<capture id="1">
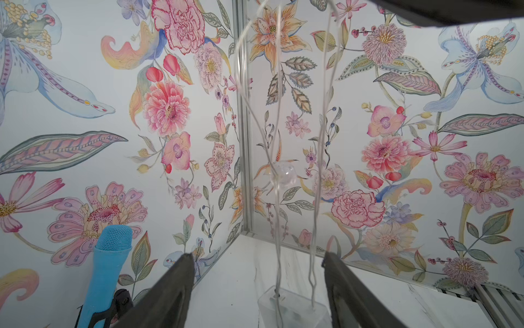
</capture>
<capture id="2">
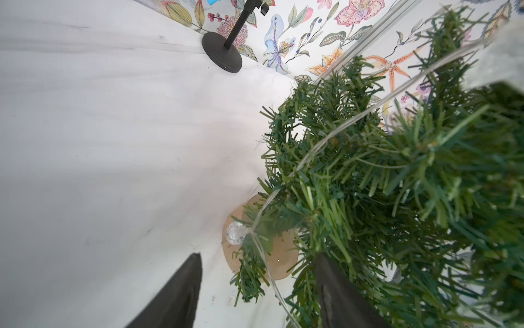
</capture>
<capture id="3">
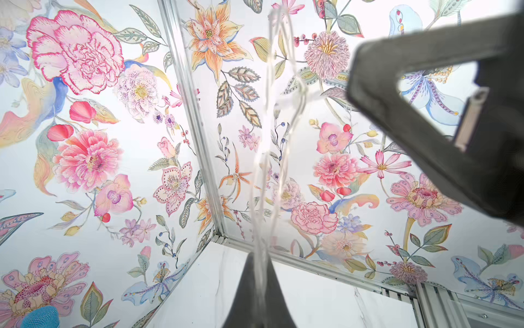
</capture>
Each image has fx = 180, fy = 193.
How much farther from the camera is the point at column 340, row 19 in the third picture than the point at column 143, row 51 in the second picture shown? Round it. 3 inches.
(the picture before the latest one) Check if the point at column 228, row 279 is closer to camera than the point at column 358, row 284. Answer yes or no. No.
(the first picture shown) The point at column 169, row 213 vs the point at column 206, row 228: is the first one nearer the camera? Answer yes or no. Yes.
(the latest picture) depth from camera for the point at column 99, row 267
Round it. ~17 inches.
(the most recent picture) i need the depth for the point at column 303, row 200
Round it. ~25 inches.
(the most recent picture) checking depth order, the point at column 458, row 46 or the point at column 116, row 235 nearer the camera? The point at column 458, row 46.
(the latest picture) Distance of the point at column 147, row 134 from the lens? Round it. ~21 inches.
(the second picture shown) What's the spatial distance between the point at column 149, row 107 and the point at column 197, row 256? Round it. ~10 inches.
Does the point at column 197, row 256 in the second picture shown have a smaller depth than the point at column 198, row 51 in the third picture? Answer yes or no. Yes.
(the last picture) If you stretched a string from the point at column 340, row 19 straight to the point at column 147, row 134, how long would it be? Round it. ~22 inches.
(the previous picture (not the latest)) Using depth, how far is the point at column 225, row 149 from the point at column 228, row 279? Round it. ~8 inches.
